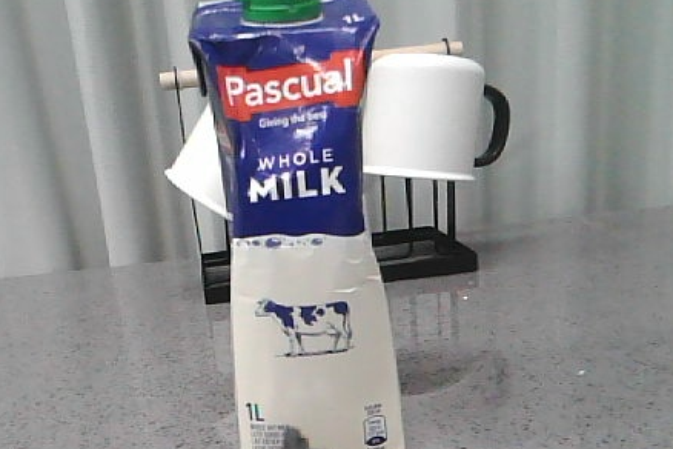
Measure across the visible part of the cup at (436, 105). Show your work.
True span ≈ 8.5 cm
Opposite edges: (431, 179), (441, 56)
Span in the image = √((441 - 431)² + (179 - 56)²) = 123 px
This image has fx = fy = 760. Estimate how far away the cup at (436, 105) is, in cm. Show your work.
Distance = focal length × true span / span in the image = 760 × 8.5 / 123 = 52.5 cm
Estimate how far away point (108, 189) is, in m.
0.759
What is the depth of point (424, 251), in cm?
70.1
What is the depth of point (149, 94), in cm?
75.0
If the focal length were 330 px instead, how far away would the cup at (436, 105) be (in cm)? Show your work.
Distance = focal length × true span / span in the image = 330 × 8.5 / 123 = 22.8 cm
